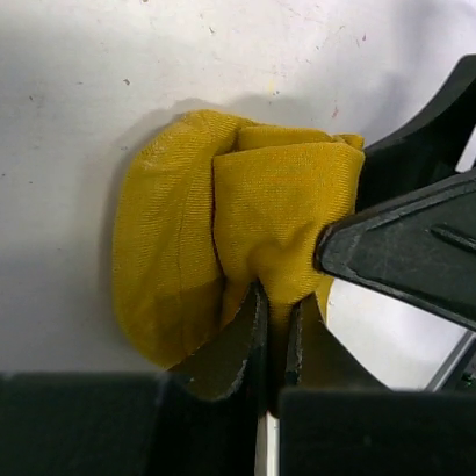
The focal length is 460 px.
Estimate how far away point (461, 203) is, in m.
0.132
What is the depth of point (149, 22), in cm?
12.1
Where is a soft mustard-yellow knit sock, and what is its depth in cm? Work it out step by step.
Position in the image: (230, 197)
Opposite edges: (115, 225), (312, 260)
Apparent span = √((312 − 115)² + (260 − 225)²) = 200 px
True span ≈ 5.4 cm
Depth = focal length × true span / apparent span = 460 × 5.4 / 200 = 12.4 cm
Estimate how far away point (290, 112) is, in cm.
17.9
